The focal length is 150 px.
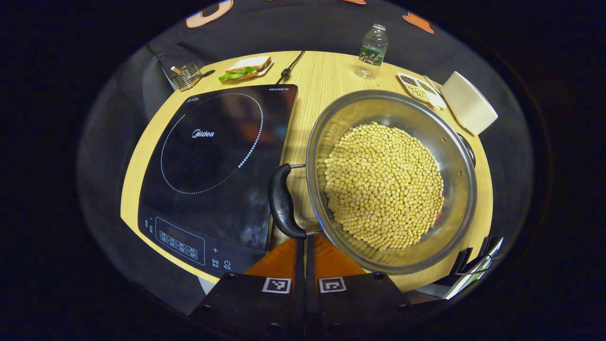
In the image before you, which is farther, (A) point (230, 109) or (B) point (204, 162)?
(A) point (230, 109)

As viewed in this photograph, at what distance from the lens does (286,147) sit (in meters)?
0.218

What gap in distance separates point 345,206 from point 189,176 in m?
0.207

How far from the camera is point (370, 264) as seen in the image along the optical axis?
10.2 cm

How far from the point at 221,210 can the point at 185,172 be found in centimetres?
8.7

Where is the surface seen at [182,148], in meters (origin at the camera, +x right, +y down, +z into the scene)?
(-0.186, -0.042, 0.173)

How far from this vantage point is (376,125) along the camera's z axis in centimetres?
21.2

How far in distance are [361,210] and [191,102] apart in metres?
0.372

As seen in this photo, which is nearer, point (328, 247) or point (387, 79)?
point (328, 247)

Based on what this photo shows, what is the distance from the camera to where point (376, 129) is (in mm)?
211

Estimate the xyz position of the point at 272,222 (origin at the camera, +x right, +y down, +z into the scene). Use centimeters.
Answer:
(-3.6, 6.8, 16.7)

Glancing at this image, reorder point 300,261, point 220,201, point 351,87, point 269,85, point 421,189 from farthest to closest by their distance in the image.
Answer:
point 351,87
point 269,85
point 421,189
point 220,201
point 300,261

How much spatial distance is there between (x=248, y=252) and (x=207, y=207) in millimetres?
75

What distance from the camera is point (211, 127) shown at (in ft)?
0.609

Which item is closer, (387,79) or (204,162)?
(204,162)

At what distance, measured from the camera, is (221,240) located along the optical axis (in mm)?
133

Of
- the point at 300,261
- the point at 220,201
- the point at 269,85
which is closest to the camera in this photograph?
the point at 300,261

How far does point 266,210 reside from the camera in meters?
0.148

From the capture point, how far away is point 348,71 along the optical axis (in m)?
0.308

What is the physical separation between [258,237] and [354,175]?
0.143 m

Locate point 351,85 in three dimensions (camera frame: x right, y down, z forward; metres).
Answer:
(0.111, -0.225, 0.278)

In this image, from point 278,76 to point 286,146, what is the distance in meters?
0.240

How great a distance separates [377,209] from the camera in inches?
6.60
